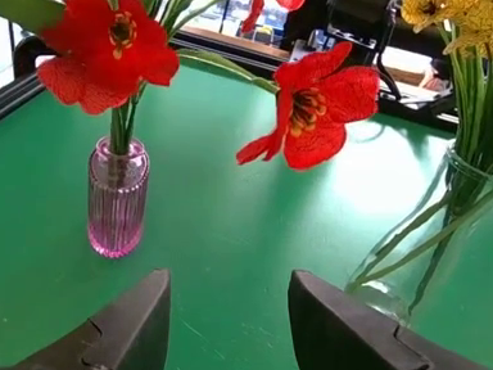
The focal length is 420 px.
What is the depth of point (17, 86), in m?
0.479
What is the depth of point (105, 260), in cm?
32.0
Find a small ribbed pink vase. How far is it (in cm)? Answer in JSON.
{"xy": [120, 172], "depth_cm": 28.6}
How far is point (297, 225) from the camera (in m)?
0.391
